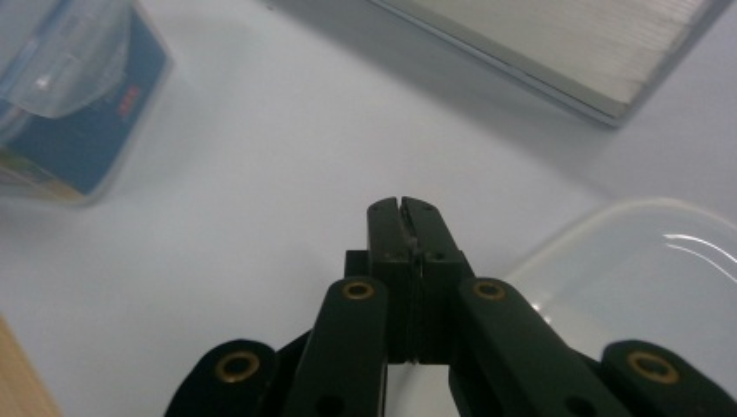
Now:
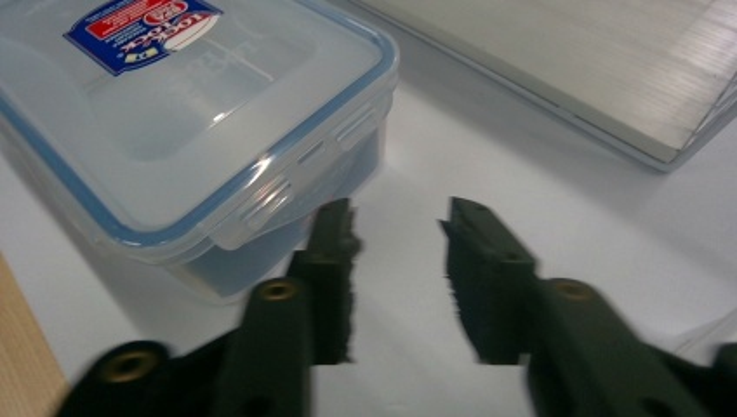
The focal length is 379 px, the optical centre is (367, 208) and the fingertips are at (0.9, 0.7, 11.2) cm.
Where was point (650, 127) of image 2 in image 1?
[601, 82]
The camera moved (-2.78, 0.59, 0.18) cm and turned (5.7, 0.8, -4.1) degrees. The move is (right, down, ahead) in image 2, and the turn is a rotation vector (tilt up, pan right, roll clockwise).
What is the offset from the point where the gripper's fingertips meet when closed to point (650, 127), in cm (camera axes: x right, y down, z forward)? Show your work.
In image 1: (601, 82)
Lens distortion: small
With the camera's turn undone = (601, 82) rotated by (-5.7, -0.8, 4.1) degrees = (595, 140)
Shift in x = 595 - 650 = -55 px
Pixels from centre = 595 - 367 = 228 px
Depth = (focal length * move right - pixels from centre * move ahead) / shift = (379 * (-2.78) - 228 * 0.18) / (-55) = (-1053.62 - 41.04) / (-55) = -1094.66 / (-55) = 19.9 cm
Right of the camera ≈ 15.1 cm
Down from the camera ≈ -4.3 cm
Offset = (right, down, depth) - fingertips = (15.1, -4.3, 19.9) - (0.9, 0.7, 11.2) = (14.2, -5.0, 8.7) cm
Between the fingers? no
